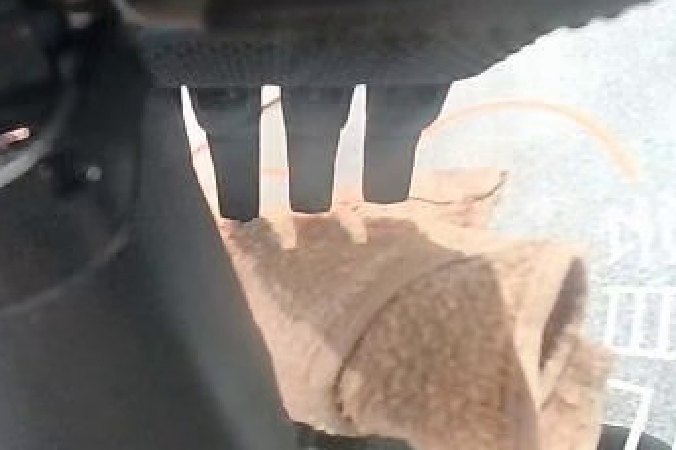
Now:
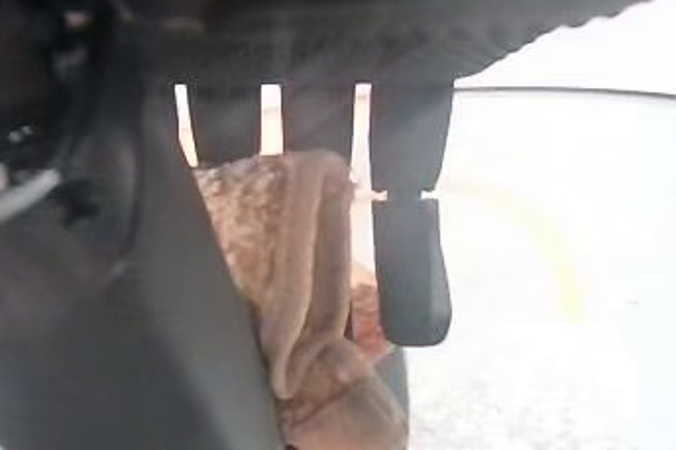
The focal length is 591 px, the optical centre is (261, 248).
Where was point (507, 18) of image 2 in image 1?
on the gripper
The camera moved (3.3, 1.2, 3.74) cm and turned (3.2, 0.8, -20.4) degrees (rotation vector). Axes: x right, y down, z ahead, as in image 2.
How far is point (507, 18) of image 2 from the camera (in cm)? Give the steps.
Match in image 1: it moves with the camera, so can't triangulate
Estimated depth ≈ 5.9 cm
